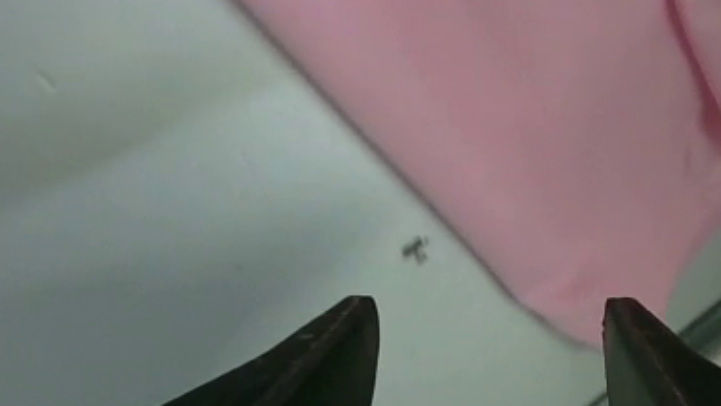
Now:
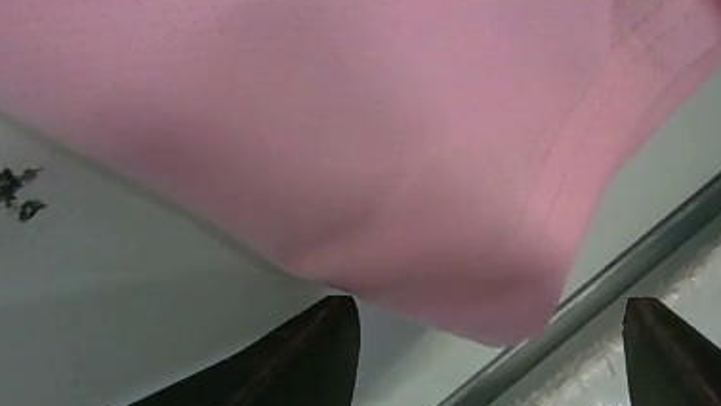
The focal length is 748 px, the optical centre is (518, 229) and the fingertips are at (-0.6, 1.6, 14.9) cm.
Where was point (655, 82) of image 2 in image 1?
[705, 213]
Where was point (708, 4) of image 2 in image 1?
out of view
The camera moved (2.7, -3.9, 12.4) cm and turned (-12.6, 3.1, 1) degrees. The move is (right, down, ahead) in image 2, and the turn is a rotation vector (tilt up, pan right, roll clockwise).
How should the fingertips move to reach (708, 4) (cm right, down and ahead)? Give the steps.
In image 1: out of view, so can't triangulate
Estimated depth ≈ 17.2 cm
Right of the camera = (x - centre x) × depth / focal length = (708 - 518) × 17.2 / 748 = 4.4 cm
Down from the camera = (y - centre y) × depth / focal length = (4 - 229) × 17.2 / 748 = -5.2 cm
Offset = (right, down, depth) - fingertips = (4.4, -5.2, 17.2) - (-0.6, 1.6, 14.9) = (5.0, -6.8, 2.3) cm
Between the fingers? no
